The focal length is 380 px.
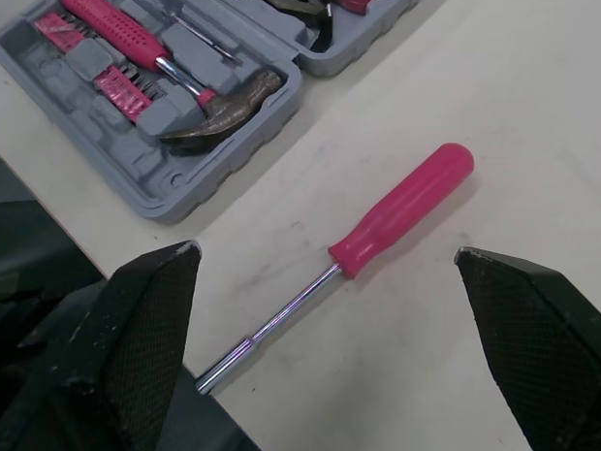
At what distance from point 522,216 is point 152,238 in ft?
0.639

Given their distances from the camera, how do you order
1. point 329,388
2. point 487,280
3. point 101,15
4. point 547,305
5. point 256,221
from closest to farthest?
1. point 547,305
2. point 487,280
3. point 329,388
4. point 256,221
5. point 101,15

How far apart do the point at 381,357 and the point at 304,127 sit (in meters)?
0.132

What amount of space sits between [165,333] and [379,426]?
127mm

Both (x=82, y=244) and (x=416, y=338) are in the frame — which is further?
(x=82, y=244)

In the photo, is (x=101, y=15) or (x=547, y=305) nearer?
(x=547, y=305)

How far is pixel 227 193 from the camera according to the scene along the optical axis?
212 mm

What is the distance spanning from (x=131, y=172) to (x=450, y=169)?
0.563 ft

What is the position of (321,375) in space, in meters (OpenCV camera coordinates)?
(0.009, 0.070, 0.175)

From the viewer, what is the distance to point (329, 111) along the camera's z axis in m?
0.221

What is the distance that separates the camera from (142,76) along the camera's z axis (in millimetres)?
233

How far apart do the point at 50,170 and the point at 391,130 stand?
20.9 centimetres

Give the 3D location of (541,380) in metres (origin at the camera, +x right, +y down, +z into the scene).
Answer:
(0.044, 0.028, 0.068)

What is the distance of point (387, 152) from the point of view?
20.8 cm

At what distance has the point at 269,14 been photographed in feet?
0.760

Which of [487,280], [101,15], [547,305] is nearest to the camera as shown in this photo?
[547,305]

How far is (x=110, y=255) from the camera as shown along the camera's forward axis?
20.9 cm

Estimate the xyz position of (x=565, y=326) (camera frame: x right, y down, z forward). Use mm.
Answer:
(45, 17, 62)

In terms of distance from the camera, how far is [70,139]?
0.219 m

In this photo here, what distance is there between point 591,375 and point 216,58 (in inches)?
9.03

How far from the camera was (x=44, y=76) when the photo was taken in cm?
25.3

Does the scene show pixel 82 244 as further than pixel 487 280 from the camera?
Yes

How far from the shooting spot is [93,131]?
224mm
